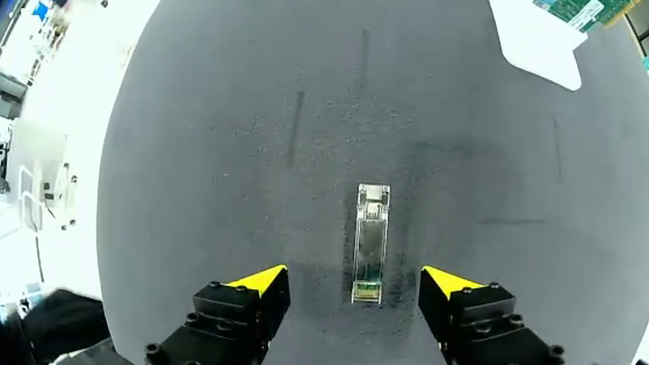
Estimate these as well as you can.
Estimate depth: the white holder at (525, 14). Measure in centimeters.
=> roughly 13.3 centimeters
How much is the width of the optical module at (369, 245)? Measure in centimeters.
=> roughly 1.5 centimeters
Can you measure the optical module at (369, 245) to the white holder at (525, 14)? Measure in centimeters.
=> roughly 21.5 centimeters
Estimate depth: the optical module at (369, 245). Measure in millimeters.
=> roughly 113 millimeters
